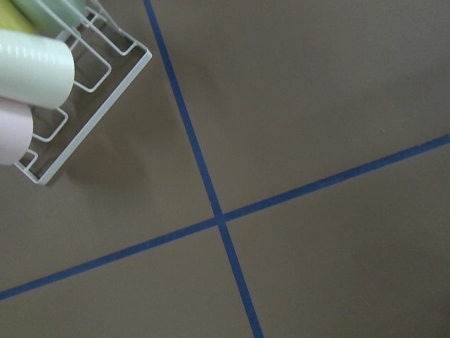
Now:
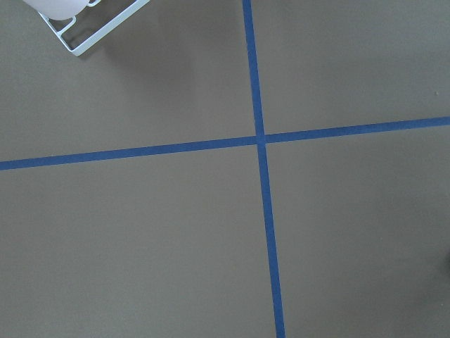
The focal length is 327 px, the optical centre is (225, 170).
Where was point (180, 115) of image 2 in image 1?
[141, 215]
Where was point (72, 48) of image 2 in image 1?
[38, 178]
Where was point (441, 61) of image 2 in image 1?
[376, 100]
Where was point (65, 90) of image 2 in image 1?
[38, 217]
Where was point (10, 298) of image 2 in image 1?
out of view
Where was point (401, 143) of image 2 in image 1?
[361, 189]
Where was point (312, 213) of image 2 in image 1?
[290, 284]
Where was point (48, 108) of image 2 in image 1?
[26, 236]
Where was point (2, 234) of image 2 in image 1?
out of view
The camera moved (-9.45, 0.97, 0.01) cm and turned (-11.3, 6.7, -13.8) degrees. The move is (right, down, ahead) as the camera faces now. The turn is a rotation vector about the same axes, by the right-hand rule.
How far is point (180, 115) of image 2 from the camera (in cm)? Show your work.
Match in image 1: (141, 215)
Lens distortion: small
With the camera's turn undone = (141, 215) rotated by (11.3, -6.7, 13.8) degrees = (98, 124)
Parallax in x = 98 - 180 = -82 px
Pixels from centre = 98 - 225 = -127 px
Depth = (focal length · move right - pixels from centre · move ahead) / parallax = (327 · (-9.45) - (-127) · 0.01) / (-82) = (-3090.15 - (-1.27)) / (-82) = -3088.88 / (-82) = 37.7 cm
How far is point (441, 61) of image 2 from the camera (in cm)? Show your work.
Match in image 1: (376, 100)
Lens distortion: small
With the camera's turn undone = (376, 100) rotated by (11.3, -6.7, 13.8) degrees = (358, 69)
Parallax in x = 358 - 441 = -83 px
Pixels from centre = 358 - 225 = 133 px
Depth = (focal length · move right - pixels from centre · move ahead) / parallax = (327 · (-9.45) - 133 · 0.01) / (-83) = (-3090.15 - 1.33) / (-83) = -3091.48 / (-83) = 37.2 cm
